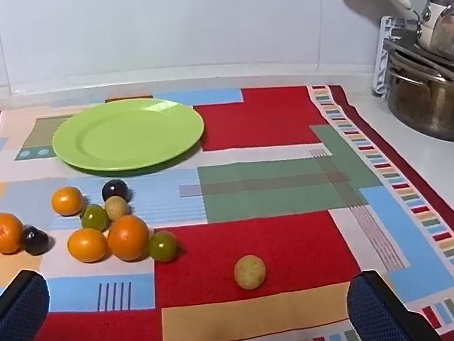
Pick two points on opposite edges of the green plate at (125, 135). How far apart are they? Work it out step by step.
Physical size ≈ 21.8 cm
Opposite edges: (53, 147), (202, 122)
Size in pixels = √((202 − 53)² + (147 − 122)²) = 151 px
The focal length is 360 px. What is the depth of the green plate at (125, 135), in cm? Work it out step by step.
Distance from the camera = focal length × physical size / size in pixels = 360 × 21.8 / 151 = 52.0 cm
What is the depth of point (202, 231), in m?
0.361
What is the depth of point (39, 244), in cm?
32.5
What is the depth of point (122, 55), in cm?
61.1
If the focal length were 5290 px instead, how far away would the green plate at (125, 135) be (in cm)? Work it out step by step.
Distance from the camera = focal length × physical size / size in pixels = 5290 × 21.8 / 151 = 763.7 cm
